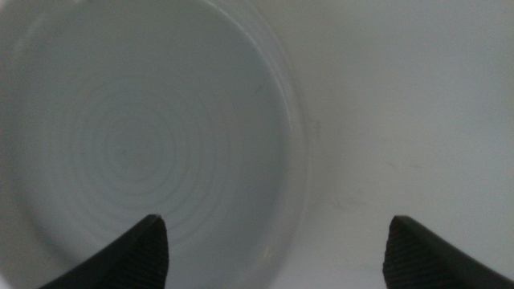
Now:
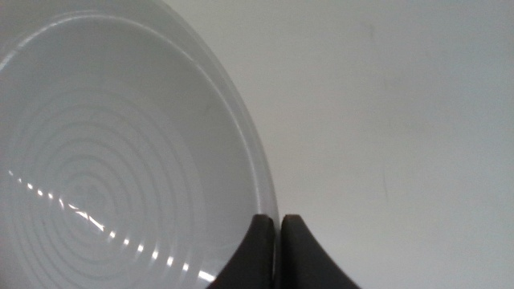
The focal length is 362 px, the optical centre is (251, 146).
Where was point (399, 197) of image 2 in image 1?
out of view
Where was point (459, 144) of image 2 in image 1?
out of view
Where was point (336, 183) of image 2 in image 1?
out of view
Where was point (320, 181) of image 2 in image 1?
out of view
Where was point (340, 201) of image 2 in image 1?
out of view
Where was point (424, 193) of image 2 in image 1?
out of view
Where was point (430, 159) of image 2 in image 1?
out of view
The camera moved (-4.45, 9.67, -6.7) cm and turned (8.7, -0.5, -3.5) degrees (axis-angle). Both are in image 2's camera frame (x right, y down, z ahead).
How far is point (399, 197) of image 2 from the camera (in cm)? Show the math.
In image 1: out of view, so can't triangulate
Depth by eye ≈ 21.7 cm
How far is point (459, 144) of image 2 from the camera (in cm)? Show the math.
In image 1: out of view, so can't triangulate
Depth by eye ≈ 21.1 cm
